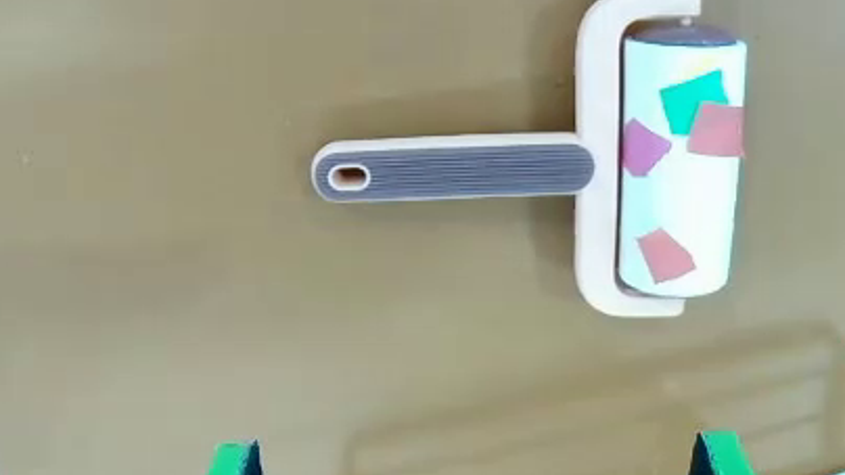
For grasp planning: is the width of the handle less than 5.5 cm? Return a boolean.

True

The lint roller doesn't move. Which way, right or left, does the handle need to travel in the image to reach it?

Right.

